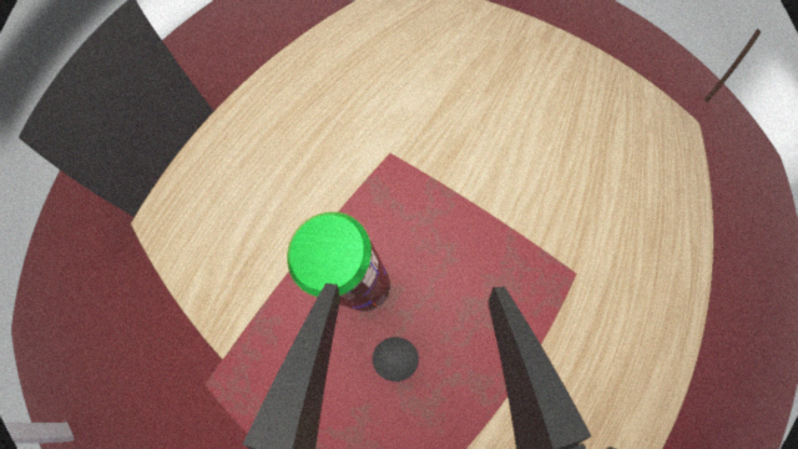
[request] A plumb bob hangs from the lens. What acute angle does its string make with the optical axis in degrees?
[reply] 21
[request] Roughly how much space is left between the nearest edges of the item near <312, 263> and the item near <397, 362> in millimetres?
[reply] 32
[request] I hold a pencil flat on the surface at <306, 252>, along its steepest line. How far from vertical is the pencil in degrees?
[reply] 90
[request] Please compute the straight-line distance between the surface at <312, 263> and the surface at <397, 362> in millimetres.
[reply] 120
